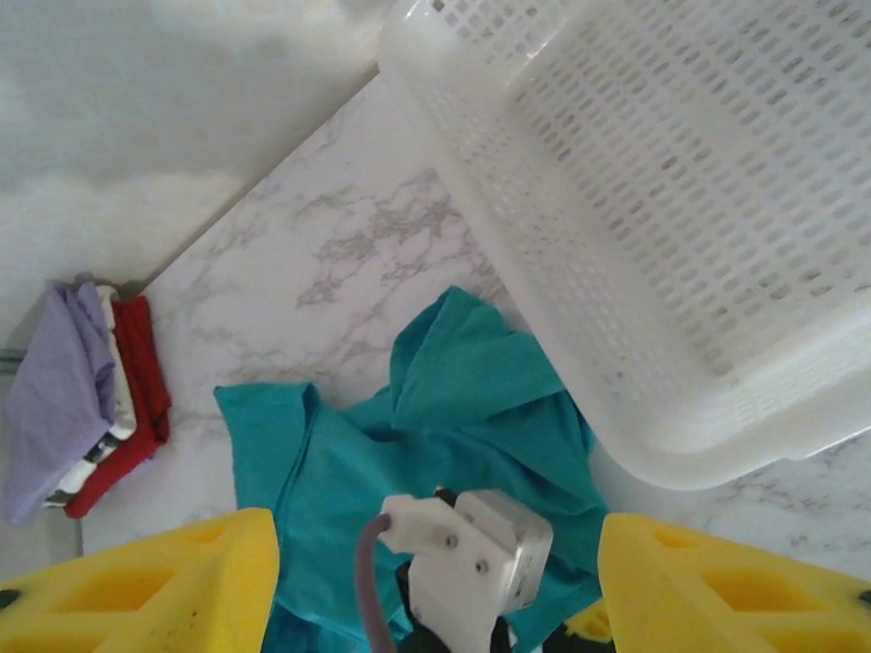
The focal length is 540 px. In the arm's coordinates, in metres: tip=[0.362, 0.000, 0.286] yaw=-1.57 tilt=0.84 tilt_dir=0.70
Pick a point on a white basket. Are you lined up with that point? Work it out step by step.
White basket: at (681, 204)
Spot straight below the gripper: (671, 472)
Gap right in the picture ≈ -0.005 m
Gap up in the picture ≈ 0.155 m
Picture right, in the arm's axes = (cos(yaw), sin(yaw)) = (cos(-1.57), sin(-1.57)) = (0.001, -1.000)
Picture up, in the arm's axes = (-sin(yaw), cos(yaw)) = (1.000, 0.001)
Move = gap right × picture right + gap up × picture up = -0.005 × (0.001, -1.000) + 0.155 × (1.000, 0.001) = (0.155, 0.005) m
Goal = tip + move = (0.362, 0.000) + (0.155, 0.005) = (0.517, 0.005) m
Length of the move = √(0.155² + 0.005²) = 0.155 m
Lined up (within 0.02 m)? 0.155 ≥ 0.02, so no
